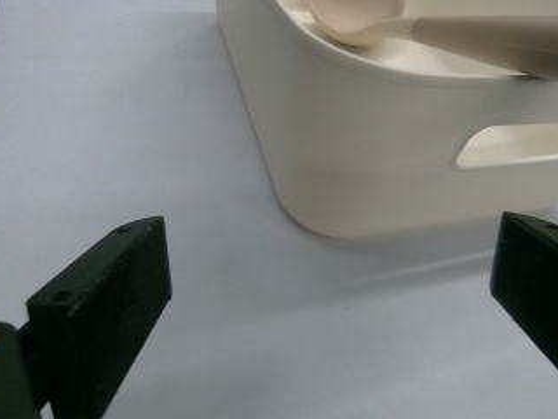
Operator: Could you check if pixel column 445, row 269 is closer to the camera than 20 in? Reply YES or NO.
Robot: YES.
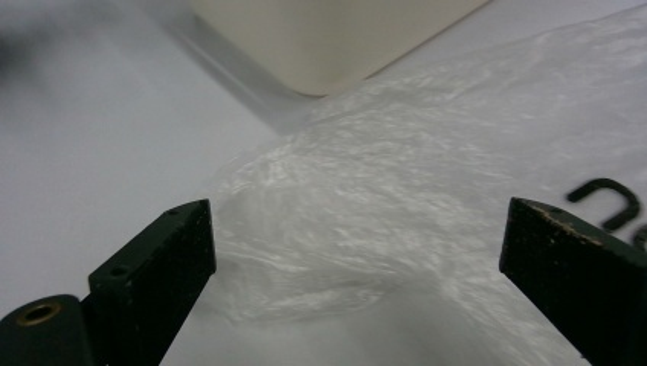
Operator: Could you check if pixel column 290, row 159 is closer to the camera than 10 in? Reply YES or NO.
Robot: YES.
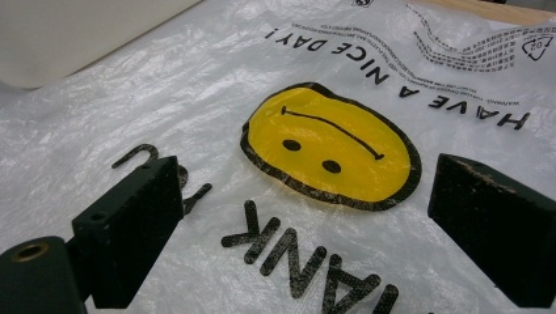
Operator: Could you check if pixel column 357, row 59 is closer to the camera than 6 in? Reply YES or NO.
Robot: NO.
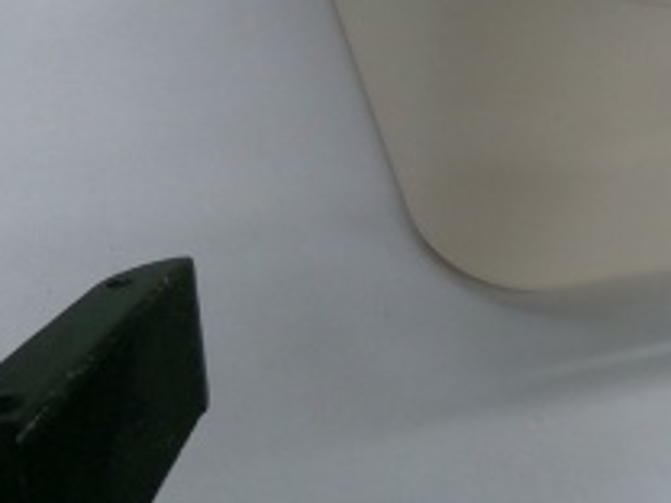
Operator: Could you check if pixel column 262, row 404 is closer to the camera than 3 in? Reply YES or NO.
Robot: NO.
